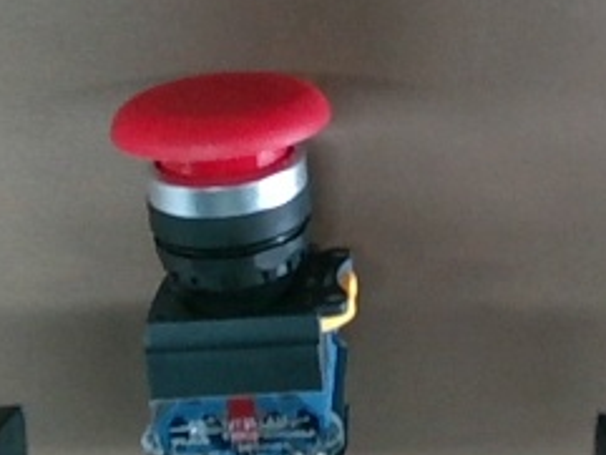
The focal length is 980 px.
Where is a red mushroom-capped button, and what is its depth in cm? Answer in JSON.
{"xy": [217, 129], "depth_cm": 16.6}
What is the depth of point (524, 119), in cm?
19.4
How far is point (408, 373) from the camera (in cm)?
20.6
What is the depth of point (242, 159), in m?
0.169
